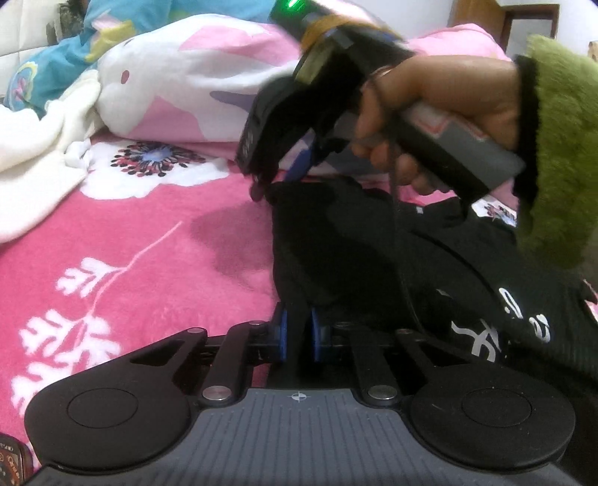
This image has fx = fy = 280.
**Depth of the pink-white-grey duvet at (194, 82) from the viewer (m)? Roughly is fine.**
0.27 meters.

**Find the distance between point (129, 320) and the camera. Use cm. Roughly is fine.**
13 centimeters.

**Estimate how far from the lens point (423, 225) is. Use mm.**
307 millimeters.

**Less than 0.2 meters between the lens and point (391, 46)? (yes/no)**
Yes.

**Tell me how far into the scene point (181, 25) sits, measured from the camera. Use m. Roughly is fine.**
0.27 meters.

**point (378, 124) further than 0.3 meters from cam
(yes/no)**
No.

